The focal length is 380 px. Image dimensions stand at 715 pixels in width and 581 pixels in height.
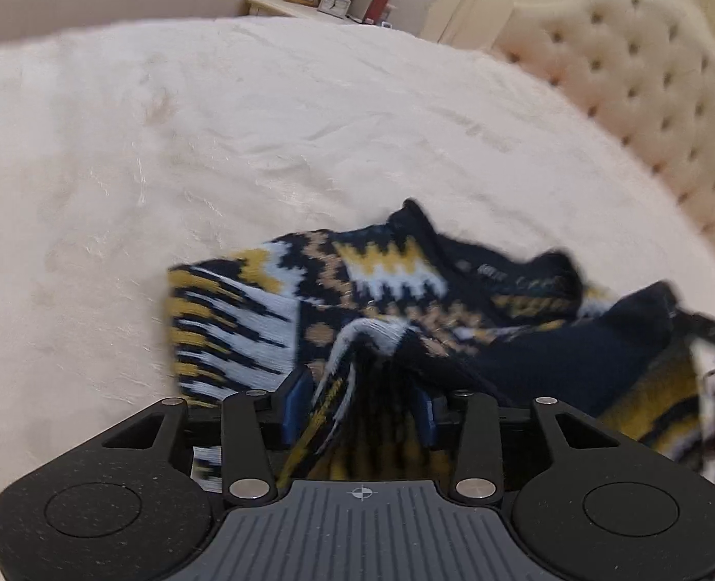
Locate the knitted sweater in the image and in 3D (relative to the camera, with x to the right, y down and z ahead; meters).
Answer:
[376,299], at (0.010, 0.005, 0.208)

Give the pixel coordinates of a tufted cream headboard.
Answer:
[663,78]

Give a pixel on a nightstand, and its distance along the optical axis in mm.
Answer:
(283, 3), 989 mm

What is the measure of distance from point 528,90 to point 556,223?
1.987 feet

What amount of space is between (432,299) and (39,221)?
0.745ft

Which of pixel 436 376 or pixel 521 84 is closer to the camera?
pixel 436 376

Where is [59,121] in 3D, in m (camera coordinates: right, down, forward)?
(-0.199, -0.112, 0.178)

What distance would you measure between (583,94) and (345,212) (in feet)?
3.837

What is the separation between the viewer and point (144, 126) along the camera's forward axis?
214 millimetres

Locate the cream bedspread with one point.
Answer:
(211, 140)

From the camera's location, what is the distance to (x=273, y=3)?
0.970 meters

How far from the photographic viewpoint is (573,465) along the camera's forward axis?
6.1 centimetres

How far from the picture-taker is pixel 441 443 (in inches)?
3.68

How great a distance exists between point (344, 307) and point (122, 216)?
0.414 ft

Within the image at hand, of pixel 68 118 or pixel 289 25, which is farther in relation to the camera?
pixel 289 25

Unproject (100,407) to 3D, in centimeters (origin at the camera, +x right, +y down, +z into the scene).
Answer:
(-9.8, 4.5, 11.7)

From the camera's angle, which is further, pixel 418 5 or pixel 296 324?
pixel 418 5

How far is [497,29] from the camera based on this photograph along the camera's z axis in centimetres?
99.0

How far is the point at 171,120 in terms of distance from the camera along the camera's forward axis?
9.01 inches

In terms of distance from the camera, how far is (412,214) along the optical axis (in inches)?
10.26

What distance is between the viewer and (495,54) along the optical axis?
1.037m
